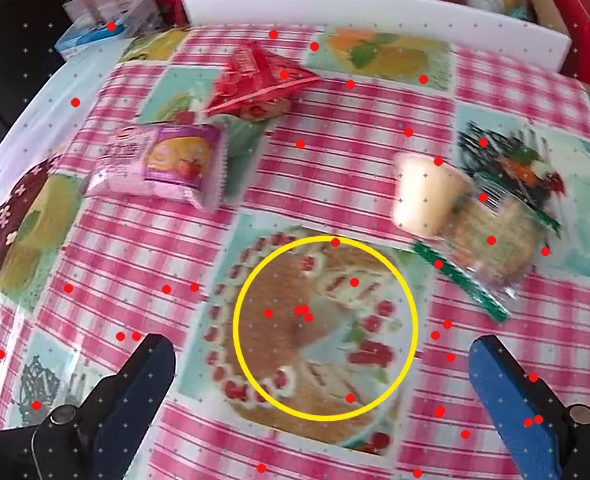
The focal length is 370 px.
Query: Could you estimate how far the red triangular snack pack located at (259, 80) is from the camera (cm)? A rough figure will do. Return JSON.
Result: {"estimate_cm": 22}
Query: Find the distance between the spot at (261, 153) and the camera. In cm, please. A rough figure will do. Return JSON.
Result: {"estimate_cm": 25}
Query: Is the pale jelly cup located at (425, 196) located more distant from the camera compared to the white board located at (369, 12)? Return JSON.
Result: {"estimate": false}
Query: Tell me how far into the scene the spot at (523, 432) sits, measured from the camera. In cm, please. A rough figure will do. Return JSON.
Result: {"estimate_cm": 7}
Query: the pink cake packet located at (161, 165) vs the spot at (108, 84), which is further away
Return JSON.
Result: {"estimate": "spot at (108, 84)"}
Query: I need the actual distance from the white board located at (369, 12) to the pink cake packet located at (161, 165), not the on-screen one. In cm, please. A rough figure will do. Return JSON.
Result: {"estimate_cm": 24}
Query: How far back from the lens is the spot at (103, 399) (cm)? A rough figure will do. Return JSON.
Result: {"estimate_cm": 7}
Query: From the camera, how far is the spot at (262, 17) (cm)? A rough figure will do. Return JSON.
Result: {"estimate_cm": 33}
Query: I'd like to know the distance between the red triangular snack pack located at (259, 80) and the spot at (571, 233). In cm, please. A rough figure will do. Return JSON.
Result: {"estimate_cm": 23}
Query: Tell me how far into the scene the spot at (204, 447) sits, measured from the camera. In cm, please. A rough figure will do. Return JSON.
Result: {"estimate_cm": 17}
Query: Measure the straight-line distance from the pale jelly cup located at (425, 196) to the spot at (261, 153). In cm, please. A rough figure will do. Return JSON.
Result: {"estimate_cm": 12}
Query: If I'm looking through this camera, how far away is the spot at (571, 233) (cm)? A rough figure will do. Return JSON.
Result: {"estimate_cm": 19}
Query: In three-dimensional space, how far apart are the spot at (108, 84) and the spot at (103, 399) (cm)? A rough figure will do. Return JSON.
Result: {"estimate_cm": 34}
